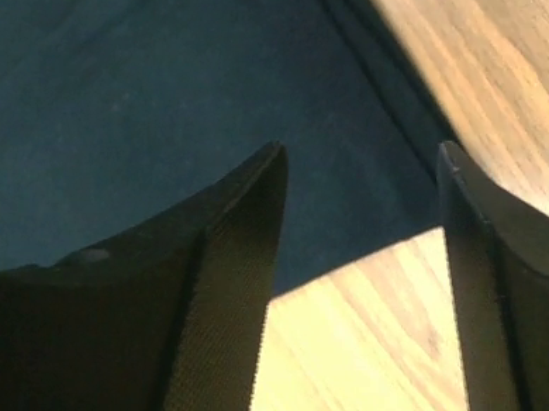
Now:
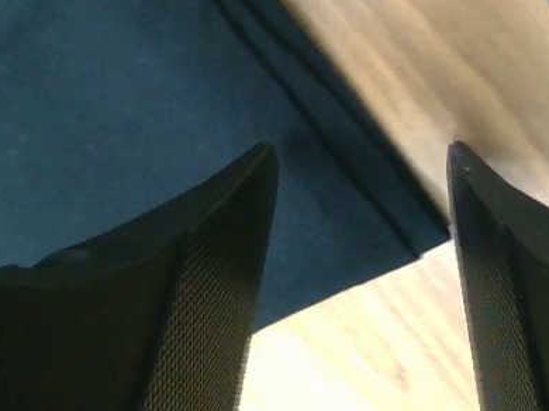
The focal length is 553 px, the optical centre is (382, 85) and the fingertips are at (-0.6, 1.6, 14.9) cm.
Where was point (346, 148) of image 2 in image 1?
[402, 112]
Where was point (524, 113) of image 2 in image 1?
out of view
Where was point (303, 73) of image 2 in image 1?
[372, 46]
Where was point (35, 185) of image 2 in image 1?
[130, 138]
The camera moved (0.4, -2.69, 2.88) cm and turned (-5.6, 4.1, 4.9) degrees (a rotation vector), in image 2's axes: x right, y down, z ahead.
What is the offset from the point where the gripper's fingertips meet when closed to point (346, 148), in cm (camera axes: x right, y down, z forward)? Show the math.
Match in image 1: (402, 112)
Lens distortion: small
With the camera's turn undone = (402, 112) rotated by (5.6, -4.1, -4.9) degrees = (362, 58)
Shift in y = 58 - 148 = -90 px
Pixels from centre = 58 - 85 = -27 px
Depth = (focal length · move down - pixels from centre · move ahead) / shift = (553 · (-2.69) - (-27) · 2.88) / (-90) = (-1487.57 - (-77.76)) / (-90) = -1409.81 / (-90) = 15.7 cm
Right of the camera = (x - centre x) · depth / focal length = (346 - 382) · 15.7 / 553 = -1.0 cm
Down from the camera = (y - centre y) · depth / focal length = (148 - 85) · 15.7 / 553 = 1.8 cm
Offset = (right, down, depth) - fingertips = (-1.0, 1.8, 15.7) - (-0.6, 1.6, 14.9) = (-0.4, 0.2, 0.8) cm
Is that point where the fingertips would close? yes
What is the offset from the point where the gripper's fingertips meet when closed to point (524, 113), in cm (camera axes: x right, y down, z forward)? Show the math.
Match in image 1: out of view, so can't triangulate
Estimated depth ≈ 14.5 cm
Right of the camera = (x - centre x) · depth / focal length = (524 - 382) · 14.5 / 553 = 3.7 cm
Down from the camera = (y - centre y) · depth / focal length = (113 - 85) · 14.5 / 553 = 0.7 cm
Offset = (right, down, depth) - fingertips = (3.7, 0.7, 14.5) - (-0.6, 1.6, 14.9) = (4.3, -0.9, -0.4) cm
Is that point where the fingertips would close? maybe
